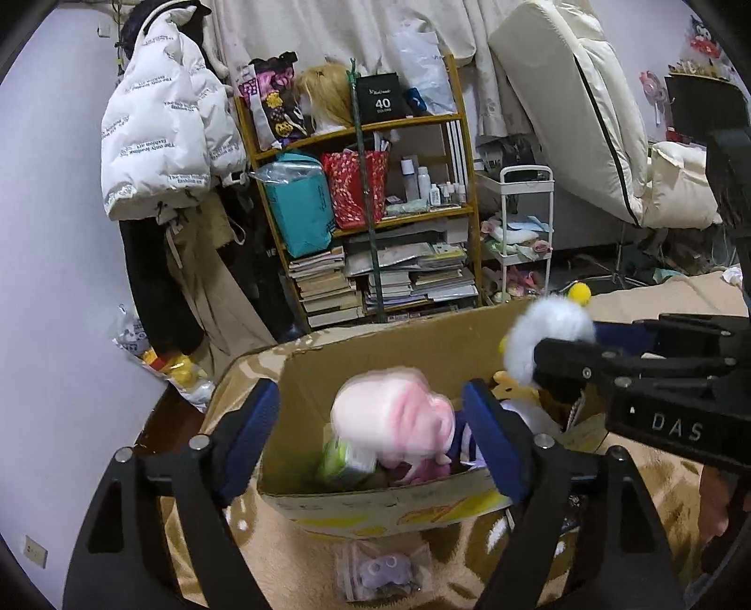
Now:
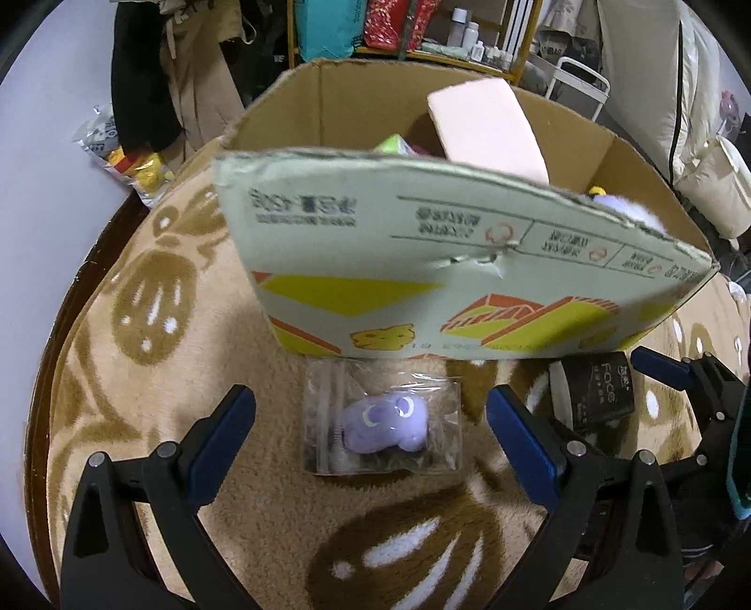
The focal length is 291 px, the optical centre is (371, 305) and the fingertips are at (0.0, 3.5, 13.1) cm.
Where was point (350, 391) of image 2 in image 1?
[360, 557]
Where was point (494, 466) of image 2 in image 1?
[465, 585]
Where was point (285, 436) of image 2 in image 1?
[326, 584]
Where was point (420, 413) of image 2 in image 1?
[402, 564]
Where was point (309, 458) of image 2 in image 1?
[342, 593]
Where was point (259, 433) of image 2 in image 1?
[310, 584]
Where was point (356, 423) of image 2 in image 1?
[365, 573]
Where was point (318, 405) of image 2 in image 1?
[342, 566]
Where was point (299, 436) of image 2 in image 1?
[334, 583]
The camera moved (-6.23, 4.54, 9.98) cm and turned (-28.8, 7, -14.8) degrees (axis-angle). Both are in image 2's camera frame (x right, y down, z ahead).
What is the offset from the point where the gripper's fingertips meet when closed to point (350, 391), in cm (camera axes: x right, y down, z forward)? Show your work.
Same point in image 1: (360, 557)
Lens distortion: too large to triangulate
Depth by eye ≈ 14.0 cm
Right of the camera = (x - centre x) × depth / focal length = (350 - 371) × 14.0 / 291 = -1.0 cm
Down from the camera = (y - centre y) × depth / focal length = (391 - 305) × 14.0 / 291 = 4.1 cm
Offset = (right, down, depth) - fingertips = (-1.0, 4.1, 14.0) - (0.0, 3.5, 13.1) = (-1.0, 0.6, 0.9) cm
If I closed now, would that point be between the fingertips? maybe
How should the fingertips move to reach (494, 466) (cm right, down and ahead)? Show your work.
Same point in image 1: (465, 585)
Lens distortion: too large to triangulate
Depth by eye ≈ 12.7 cm
Right of the camera ≈ 6.5 cm
Down from the camera ≈ 8.5 cm
Offset = (right, down, depth) - fingertips = (6.5, 8.5, 12.7) - (0.0, 3.5, 13.1) = (6.5, 5.0, -0.4) cm
If I closed now, would that point be between the fingertips? no
